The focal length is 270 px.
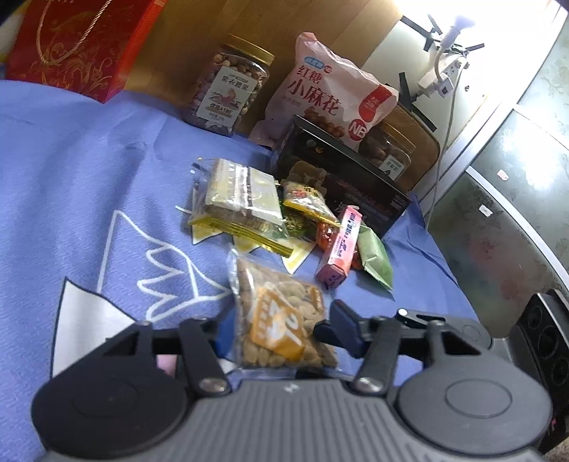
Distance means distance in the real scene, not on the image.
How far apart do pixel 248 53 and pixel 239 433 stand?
418 mm

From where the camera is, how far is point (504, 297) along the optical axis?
0.493m

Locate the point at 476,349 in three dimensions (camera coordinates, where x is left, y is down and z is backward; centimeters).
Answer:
(-6.5, 3.7, -7.1)

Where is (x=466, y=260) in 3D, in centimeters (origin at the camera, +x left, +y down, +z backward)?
(-47.3, 4.4, -60.4)

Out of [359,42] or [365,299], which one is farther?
[359,42]

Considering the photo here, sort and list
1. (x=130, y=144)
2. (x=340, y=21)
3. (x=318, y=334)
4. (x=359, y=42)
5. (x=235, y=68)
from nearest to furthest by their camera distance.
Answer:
(x=318, y=334)
(x=130, y=144)
(x=235, y=68)
(x=340, y=21)
(x=359, y=42)

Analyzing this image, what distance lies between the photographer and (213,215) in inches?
7.80

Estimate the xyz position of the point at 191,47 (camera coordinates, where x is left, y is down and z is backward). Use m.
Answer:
(0.169, -0.334, -0.334)

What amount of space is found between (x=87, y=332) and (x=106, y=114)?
10.36 inches

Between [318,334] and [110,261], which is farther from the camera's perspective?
[318,334]

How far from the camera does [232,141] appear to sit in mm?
385

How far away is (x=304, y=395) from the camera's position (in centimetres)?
5.7

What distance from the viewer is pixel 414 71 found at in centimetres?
47.0

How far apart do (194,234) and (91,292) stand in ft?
0.301

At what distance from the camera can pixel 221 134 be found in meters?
0.387

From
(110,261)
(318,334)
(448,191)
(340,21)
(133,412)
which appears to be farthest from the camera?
(448,191)

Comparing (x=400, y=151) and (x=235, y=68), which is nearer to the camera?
(x=235, y=68)

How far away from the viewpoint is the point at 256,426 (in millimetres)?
46

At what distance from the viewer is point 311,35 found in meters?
0.354

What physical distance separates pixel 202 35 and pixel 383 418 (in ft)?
1.669

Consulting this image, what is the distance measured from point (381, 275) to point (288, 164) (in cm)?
17.4

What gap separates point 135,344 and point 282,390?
0.059 metres

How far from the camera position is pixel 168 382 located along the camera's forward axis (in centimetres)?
5.7
